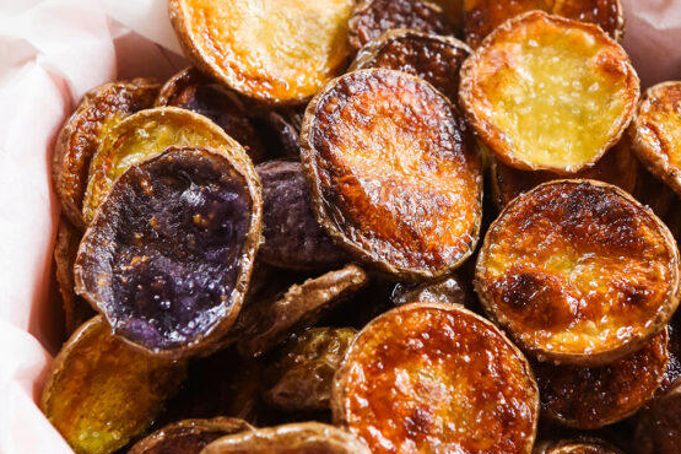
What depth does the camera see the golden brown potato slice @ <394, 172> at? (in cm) 28.6
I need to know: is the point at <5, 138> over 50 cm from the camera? no
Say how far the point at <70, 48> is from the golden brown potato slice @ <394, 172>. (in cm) 6.6
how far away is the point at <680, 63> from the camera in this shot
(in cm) 32.1
